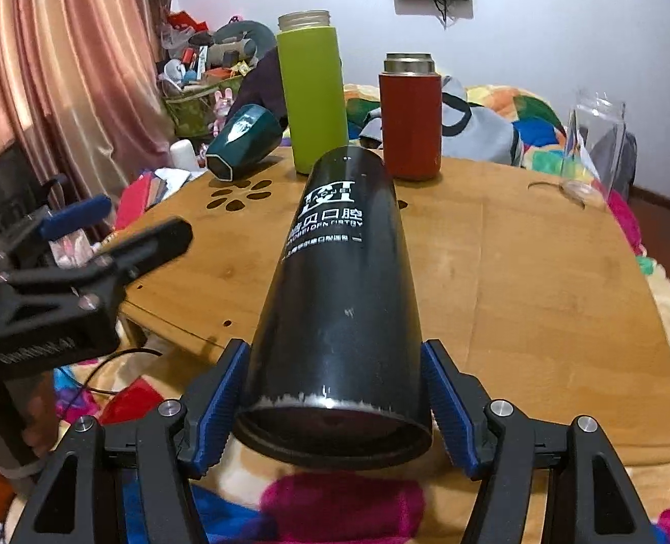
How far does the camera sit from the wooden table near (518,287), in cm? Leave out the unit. 17.5
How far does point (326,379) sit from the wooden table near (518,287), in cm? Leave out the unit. 15.4
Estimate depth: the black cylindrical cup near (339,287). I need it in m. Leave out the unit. 0.103
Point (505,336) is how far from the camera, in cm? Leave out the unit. 14.9
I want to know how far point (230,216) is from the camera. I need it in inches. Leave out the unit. 11.1
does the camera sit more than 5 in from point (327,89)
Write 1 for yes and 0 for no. 1
